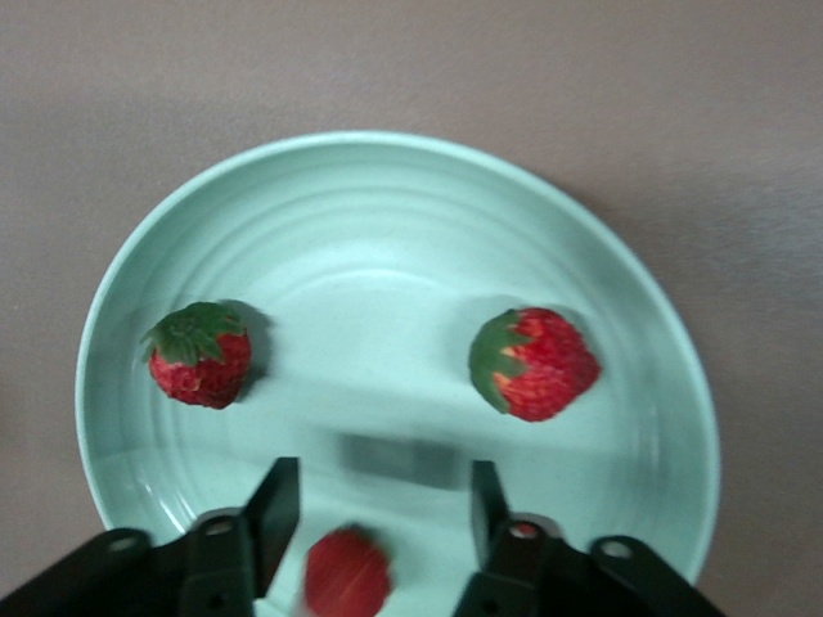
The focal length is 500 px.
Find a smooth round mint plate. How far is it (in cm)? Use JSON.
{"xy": [364, 251], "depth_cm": 15.6}
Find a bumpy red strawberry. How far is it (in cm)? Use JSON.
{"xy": [347, 584], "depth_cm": 16.7}
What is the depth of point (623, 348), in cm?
14.1
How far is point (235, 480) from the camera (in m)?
0.183
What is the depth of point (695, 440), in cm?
13.4
